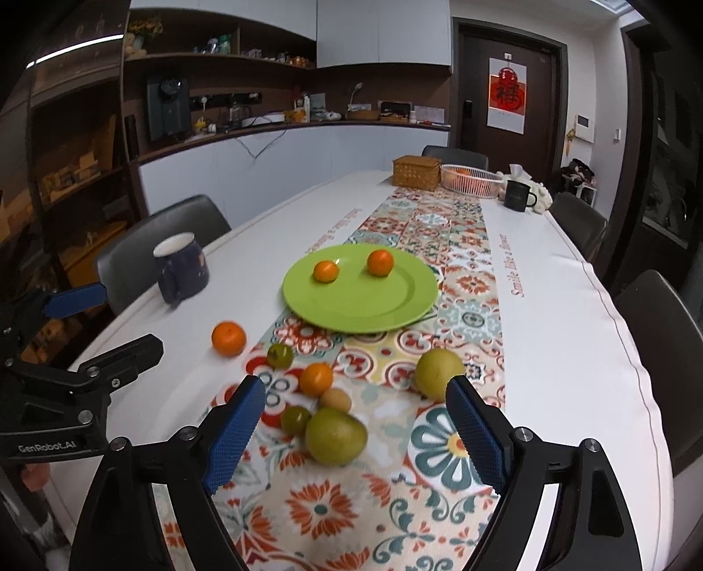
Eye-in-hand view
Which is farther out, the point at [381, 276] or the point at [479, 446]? The point at [381, 276].
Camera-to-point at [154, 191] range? 73.9 centimeters.
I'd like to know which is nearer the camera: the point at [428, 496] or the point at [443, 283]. The point at [428, 496].
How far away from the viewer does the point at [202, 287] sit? 39.7 centimeters.
